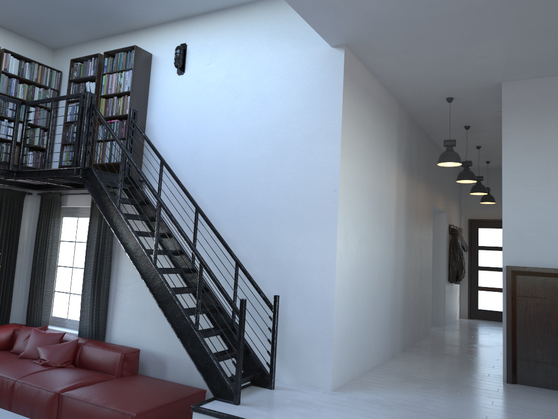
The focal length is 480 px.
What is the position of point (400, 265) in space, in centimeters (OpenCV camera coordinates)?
(164, 102, 649)

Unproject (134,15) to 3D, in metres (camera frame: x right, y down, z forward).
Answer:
(-1.77, -2.14, 5.91)

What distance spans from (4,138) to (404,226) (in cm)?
541

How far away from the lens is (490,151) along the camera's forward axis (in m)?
9.04

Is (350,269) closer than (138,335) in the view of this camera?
Yes

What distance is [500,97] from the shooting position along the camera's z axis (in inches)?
240

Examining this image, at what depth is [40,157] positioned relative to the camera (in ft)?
21.8

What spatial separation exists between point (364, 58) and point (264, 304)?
2.76 metres

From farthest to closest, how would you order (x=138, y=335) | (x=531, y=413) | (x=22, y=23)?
(x=22, y=23) > (x=138, y=335) > (x=531, y=413)

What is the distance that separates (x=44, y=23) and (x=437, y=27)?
16.2ft

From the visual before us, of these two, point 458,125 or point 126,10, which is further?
point 458,125

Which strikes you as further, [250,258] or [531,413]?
[250,258]

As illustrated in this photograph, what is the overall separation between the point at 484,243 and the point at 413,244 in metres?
4.40

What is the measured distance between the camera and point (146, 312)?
559cm

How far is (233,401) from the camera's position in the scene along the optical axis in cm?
390

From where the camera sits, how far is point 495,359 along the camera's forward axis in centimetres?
630

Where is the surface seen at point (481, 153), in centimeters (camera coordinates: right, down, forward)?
(387, -71, 922)

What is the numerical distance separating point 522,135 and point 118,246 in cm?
491

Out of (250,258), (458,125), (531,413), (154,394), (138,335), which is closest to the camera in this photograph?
(531,413)

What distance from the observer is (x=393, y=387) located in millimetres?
4672

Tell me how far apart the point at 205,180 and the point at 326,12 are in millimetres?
2272

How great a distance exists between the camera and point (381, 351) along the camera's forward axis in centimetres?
572

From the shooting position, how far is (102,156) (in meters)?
5.92
